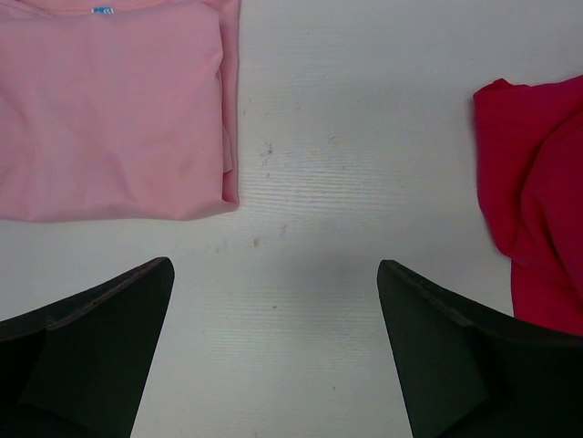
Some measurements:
Forward gap along the gripper's pointing direction between gripper tips and the crimson cloth @ x=529, y=127? Answer in centimeters. Round it. Answer in JSON.
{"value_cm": 15}

from the fingertips, is the pale pink t-shirt @ x=118, y=100 under 16 cm away
Answer in JSON.
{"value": false}

